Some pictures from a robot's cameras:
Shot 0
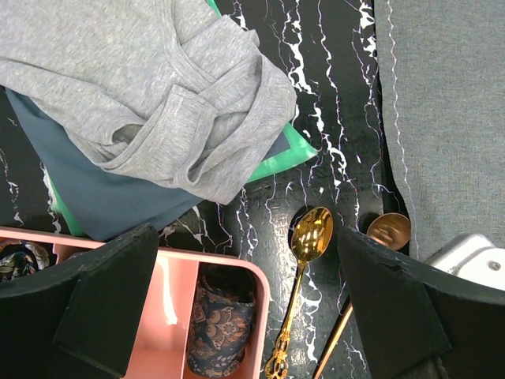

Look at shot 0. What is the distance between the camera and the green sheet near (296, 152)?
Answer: ~32.4 cm.
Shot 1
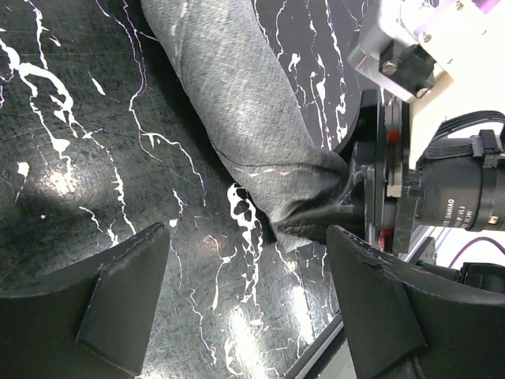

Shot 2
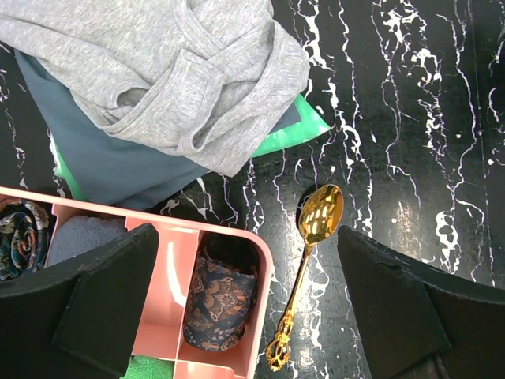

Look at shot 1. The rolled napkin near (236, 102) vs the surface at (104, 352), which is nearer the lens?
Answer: The surface at (104, 352).
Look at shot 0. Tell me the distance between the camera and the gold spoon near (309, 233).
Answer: ~32.6 cm.
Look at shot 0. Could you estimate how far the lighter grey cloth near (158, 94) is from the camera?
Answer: ~29.0 cm.
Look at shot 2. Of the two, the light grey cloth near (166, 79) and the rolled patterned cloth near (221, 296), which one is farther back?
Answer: The light grey cloth.
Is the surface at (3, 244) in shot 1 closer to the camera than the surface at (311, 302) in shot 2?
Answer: Yes.
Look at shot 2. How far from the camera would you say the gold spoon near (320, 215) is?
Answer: ~31.0 cm.
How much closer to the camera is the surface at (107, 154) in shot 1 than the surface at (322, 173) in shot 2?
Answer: 16.1 cm.
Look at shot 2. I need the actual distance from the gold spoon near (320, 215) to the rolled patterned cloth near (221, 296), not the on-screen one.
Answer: ~13.2 cm.
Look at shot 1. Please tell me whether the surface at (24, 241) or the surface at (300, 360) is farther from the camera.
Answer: The surface at (300, 360).
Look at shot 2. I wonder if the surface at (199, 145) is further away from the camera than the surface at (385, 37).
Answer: No.
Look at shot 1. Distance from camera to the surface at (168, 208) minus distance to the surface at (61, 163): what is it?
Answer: ~4.4 cm.
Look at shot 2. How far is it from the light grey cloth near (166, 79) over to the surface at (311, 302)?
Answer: ~27.0 cm.
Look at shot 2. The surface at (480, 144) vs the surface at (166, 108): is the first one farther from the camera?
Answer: Yes.
